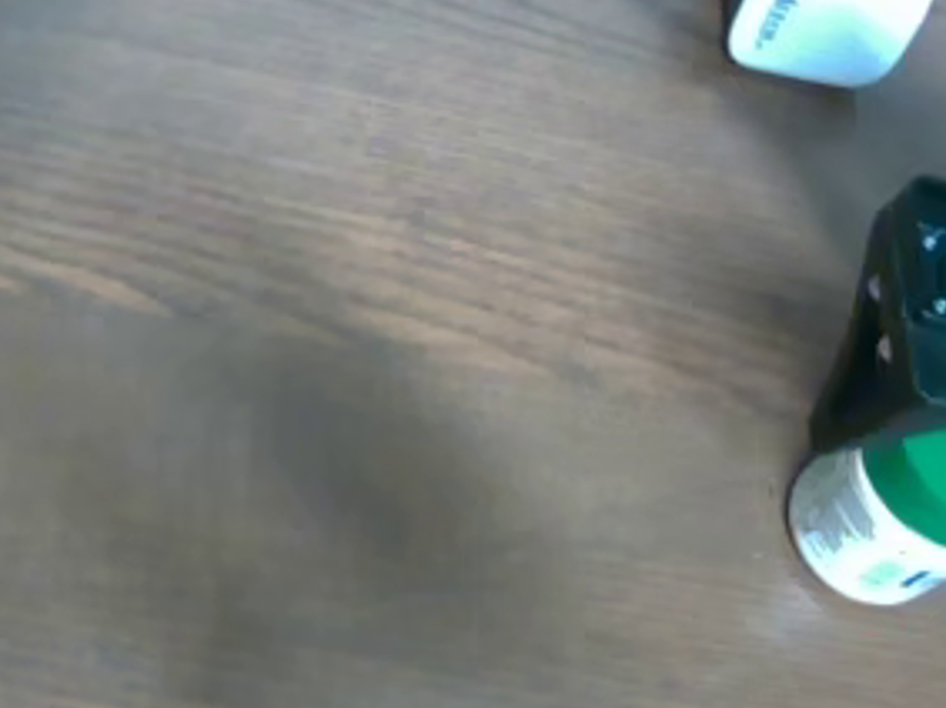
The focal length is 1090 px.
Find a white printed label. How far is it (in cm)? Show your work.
Location: (880, 562)
Edges: (797, 483), (932, 588)
Size in pixels = √((932 - 797)² + (588 - 483)²) = 171 px
Real size ≈ 6.2 cm
Depth = focal length · real size / size in pixels = 1090 · 6.2 / 171 = 39.5 cm
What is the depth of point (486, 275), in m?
0.473
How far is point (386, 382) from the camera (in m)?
0.443
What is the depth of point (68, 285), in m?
0.439
